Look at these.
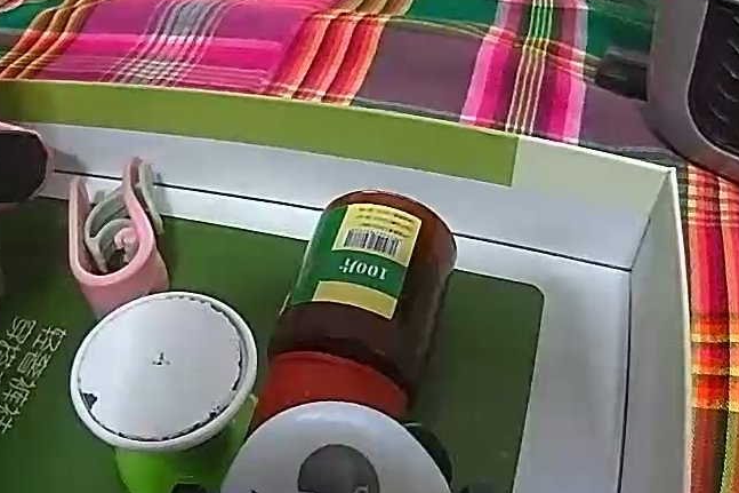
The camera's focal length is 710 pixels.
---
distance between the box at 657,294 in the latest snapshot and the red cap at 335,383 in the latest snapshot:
7.3 cm
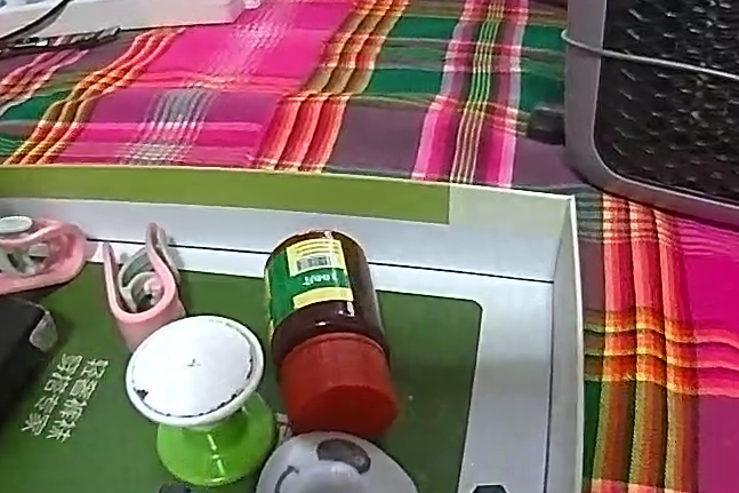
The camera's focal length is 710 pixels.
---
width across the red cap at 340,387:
2.7 cm
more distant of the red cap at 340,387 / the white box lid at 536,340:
The white box lid
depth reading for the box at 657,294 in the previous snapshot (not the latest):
13.8 cm
